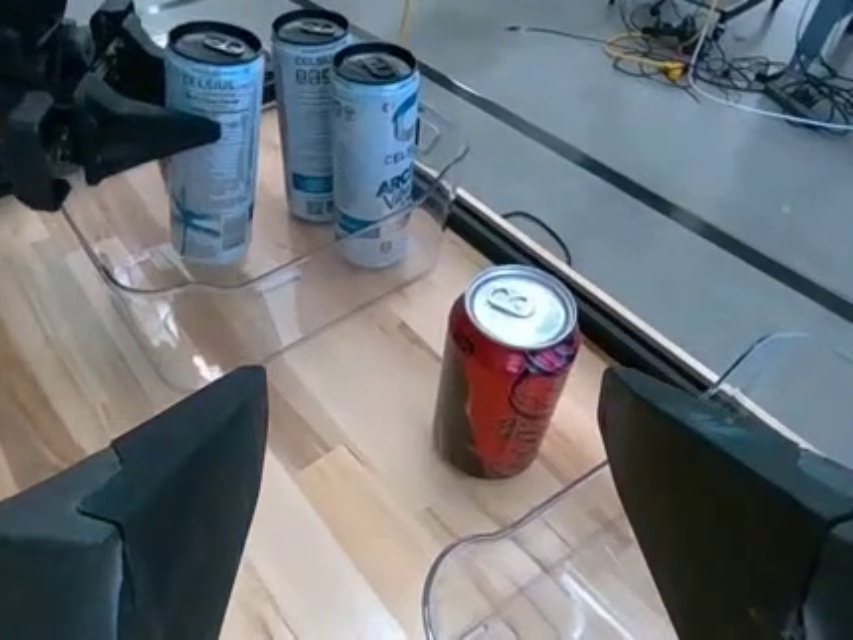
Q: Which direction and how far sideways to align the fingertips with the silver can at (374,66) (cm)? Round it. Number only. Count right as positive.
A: -1
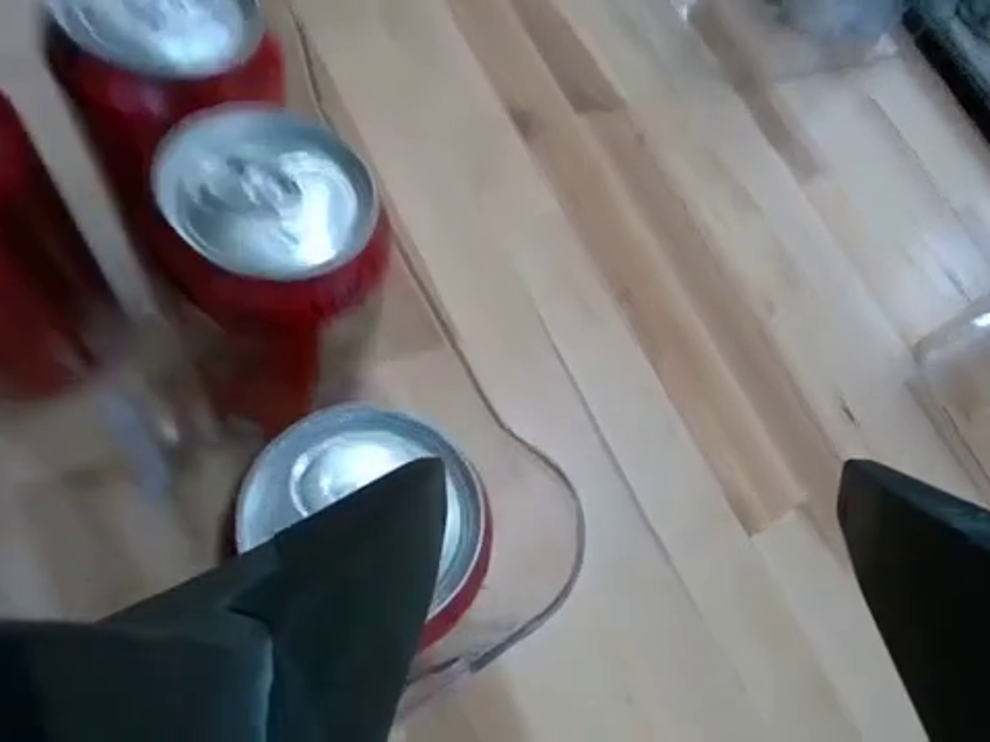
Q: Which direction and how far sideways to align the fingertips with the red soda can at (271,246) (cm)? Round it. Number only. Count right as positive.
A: -9
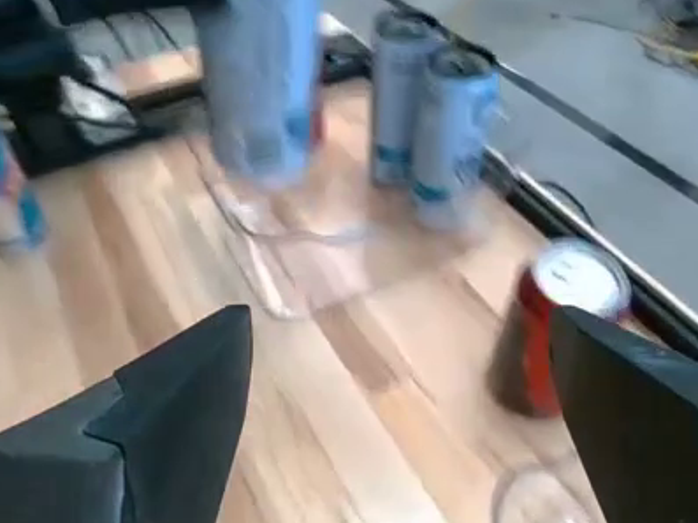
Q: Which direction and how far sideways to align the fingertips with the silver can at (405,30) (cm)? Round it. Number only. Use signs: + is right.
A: 4
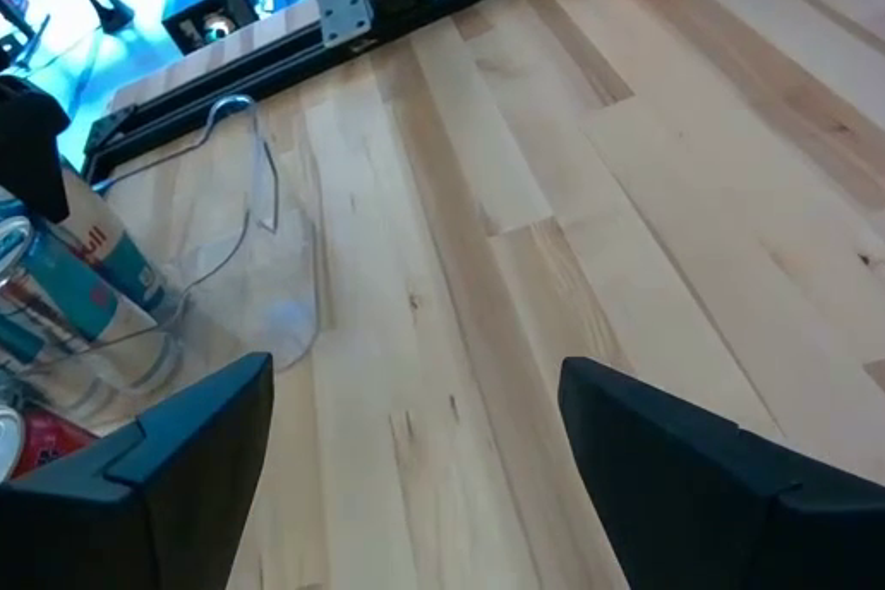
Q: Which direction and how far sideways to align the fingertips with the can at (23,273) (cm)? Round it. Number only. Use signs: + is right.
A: -20
